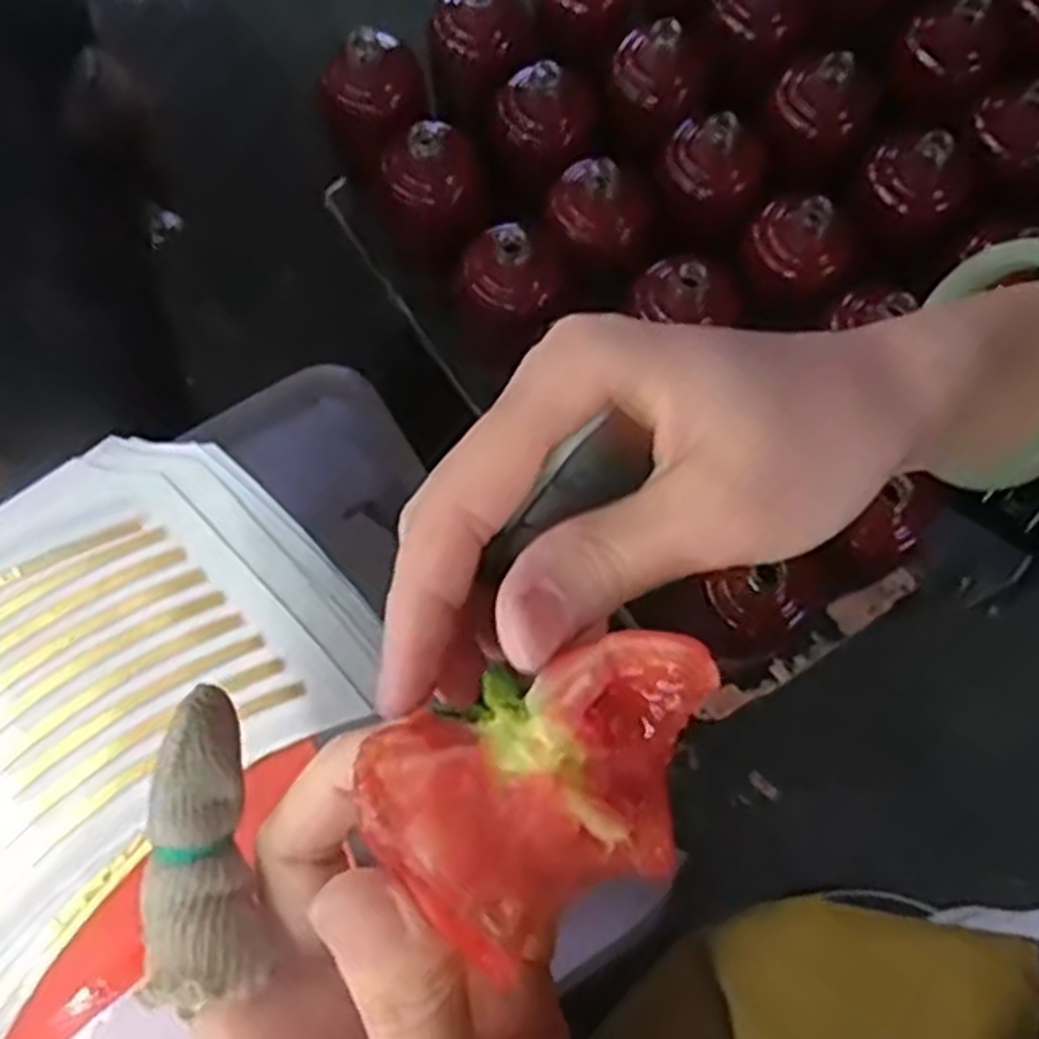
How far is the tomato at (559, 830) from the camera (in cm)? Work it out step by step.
Endpoints: (390, 876), (715, 662)
Real size ≈ 7.5 cm
Size in pixels = sqrt((715 - 390)^2 + (876 - 662)^2) = 389 px
Focal length ≈ 970 px
Depth = focal length * real size / size in pixels = 970 * 7.5 / 389 = 18.7 cm
